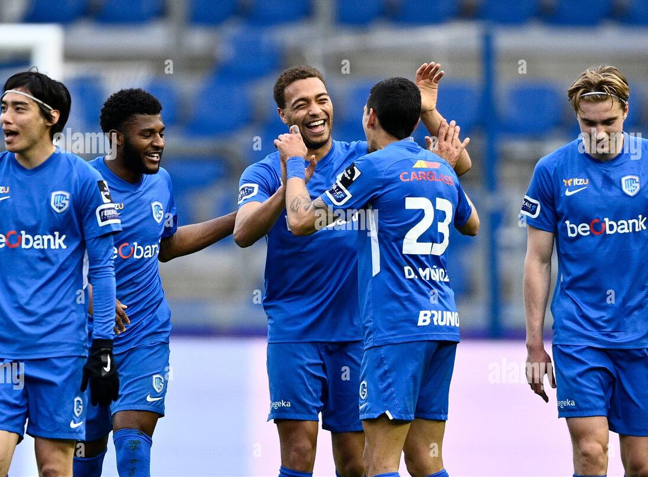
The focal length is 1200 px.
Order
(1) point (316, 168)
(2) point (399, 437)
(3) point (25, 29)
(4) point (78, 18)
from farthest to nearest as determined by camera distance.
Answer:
(4) point (78, 18)
(3) point (25, 29)
(1) point (316, 168)
(2) point (399, 437)

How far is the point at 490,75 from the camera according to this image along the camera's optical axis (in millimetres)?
13592

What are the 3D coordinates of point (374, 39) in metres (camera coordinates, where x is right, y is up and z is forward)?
(0.67, 2.60, 15.71)

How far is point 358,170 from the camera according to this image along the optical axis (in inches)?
196

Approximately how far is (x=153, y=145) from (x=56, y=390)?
139 centimetres

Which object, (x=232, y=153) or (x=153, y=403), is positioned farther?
(x=232, y=153)

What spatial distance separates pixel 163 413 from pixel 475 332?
7995mm

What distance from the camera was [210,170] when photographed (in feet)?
47.3

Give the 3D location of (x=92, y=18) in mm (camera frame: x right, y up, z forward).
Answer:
(-3392, 3216, 17671)

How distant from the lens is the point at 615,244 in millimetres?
5180

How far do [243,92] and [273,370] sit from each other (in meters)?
10.9

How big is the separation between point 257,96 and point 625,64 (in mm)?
5191

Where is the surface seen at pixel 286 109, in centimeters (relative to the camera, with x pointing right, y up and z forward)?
(-18, 60, 565)

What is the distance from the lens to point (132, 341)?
221 inches

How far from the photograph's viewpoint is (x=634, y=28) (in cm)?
1716

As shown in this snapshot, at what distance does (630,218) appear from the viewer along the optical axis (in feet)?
17.0

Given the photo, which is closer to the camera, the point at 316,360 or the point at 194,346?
the point at 316,360

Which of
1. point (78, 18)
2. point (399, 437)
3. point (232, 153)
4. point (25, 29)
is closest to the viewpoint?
point (399, 437)

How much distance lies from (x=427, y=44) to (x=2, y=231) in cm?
1056

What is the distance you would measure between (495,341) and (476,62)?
3.44 meters

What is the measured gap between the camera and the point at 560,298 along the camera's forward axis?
5276 mm

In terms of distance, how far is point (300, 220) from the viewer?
4996mm

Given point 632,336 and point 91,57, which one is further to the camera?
point 91,57
